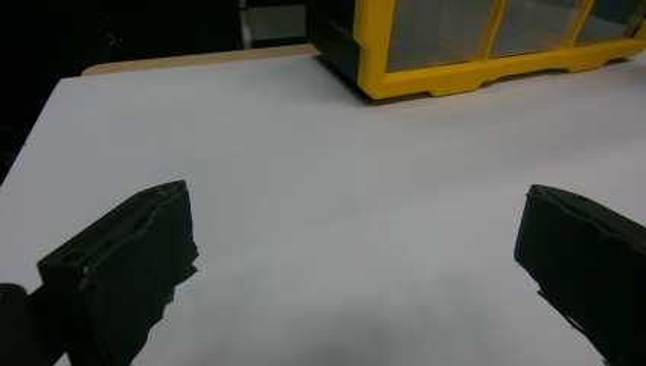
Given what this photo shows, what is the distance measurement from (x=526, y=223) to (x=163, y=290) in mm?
91

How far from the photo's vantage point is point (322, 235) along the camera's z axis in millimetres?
180

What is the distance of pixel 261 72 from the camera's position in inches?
13.77

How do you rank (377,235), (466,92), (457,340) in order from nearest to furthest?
(457,340), (377,235), (466,92)

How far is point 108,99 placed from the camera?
0.294 metres

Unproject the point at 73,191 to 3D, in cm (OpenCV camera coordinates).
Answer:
(-15.3, 0.5, 20.2)

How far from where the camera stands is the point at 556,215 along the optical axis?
76mm

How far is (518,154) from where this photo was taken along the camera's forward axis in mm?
246

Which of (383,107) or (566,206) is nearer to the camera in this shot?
(566,206)

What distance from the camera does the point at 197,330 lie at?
13.9cm

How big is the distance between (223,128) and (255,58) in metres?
0.159

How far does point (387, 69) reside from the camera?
0.957 ft

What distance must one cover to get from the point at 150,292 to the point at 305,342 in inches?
3.28

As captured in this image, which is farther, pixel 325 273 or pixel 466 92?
pixel 466 92

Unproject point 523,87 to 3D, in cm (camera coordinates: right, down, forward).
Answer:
(20.8, -9.9, 34.1)

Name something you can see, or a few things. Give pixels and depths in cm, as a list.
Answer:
- tabletop (305,166): 22.7 cm

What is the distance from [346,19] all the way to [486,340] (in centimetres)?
25.5

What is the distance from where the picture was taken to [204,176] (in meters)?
0.217
